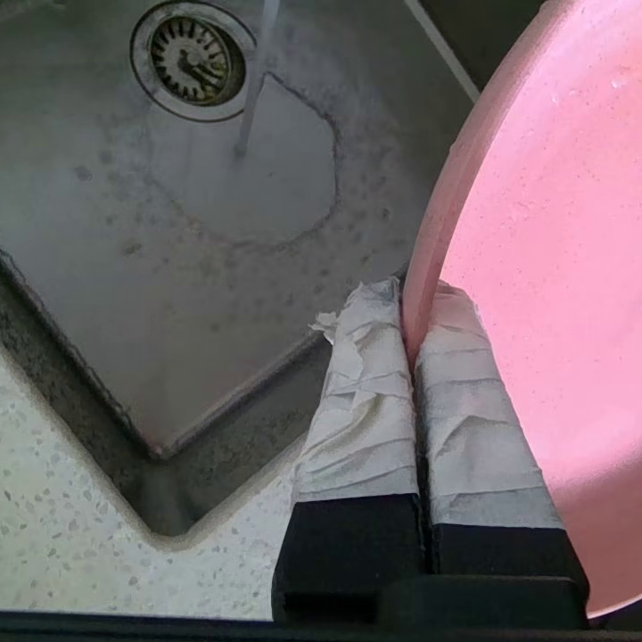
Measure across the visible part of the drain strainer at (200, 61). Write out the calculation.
True size ≈ 10.3 cm
Edges: (131, 48), (244, 70)
Size in pixels = √((244 - 131)² + (70 - 48)²) = 115 px
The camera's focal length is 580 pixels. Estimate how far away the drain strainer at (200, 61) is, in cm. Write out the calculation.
Depth = focal length · true size / size in pixels = 580 · 10.3 / 115 = 51.9 cm
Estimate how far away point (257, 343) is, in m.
0.508
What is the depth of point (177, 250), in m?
0.503
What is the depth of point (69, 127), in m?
0.487
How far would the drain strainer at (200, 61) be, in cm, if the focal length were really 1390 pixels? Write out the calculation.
Depth = focal length · true size / size in pixels = 1390 · 10.3 / 115 = 124.5 cm
